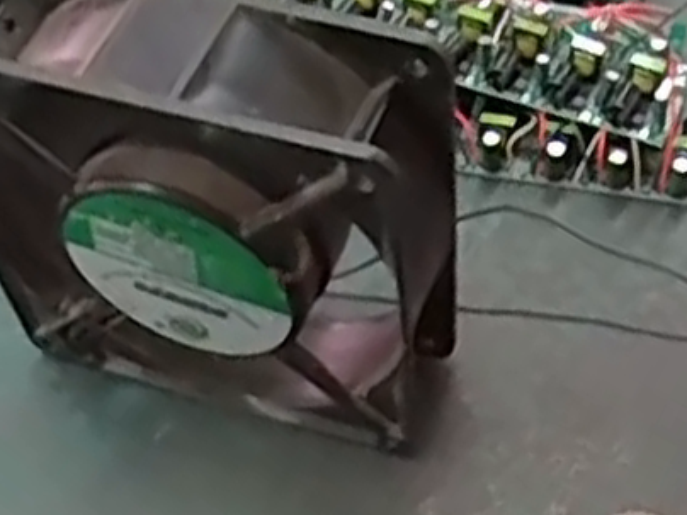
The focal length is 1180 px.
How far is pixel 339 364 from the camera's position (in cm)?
33.6

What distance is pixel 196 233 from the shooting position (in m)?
0.278

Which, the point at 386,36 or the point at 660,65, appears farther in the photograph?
the point at 660,65

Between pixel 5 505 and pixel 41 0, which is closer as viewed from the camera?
pixel 41 0

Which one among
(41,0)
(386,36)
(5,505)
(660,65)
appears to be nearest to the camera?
(386,36)

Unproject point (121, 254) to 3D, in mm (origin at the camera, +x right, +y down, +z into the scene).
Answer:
(-54, -1, 297)

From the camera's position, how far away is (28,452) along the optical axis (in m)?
0.336

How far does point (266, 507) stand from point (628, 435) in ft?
0.336

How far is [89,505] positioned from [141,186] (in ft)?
0.327

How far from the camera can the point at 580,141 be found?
388 millimetres

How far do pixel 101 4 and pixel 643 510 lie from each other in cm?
18.7

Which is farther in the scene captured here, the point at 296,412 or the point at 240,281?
the point at 296,412

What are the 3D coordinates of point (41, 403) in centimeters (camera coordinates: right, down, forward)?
(-8.7, 4.3, 34.6)

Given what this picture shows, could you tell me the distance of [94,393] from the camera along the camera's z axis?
13.69 inches

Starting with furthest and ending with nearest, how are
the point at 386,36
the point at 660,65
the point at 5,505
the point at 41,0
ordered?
the point at 660,65
the point at 5,505
the point at 41,0
the point at 386,36

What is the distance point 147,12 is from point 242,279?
0.210ft

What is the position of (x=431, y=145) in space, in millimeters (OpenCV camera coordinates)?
(20, -26, 276)

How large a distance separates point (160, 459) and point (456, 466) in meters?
0.083

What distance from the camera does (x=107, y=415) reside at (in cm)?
34.3

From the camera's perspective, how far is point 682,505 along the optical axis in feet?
1.021

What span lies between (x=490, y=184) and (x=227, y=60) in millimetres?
157

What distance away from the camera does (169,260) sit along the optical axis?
11.50 inches

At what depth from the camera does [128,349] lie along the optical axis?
34.6 cm
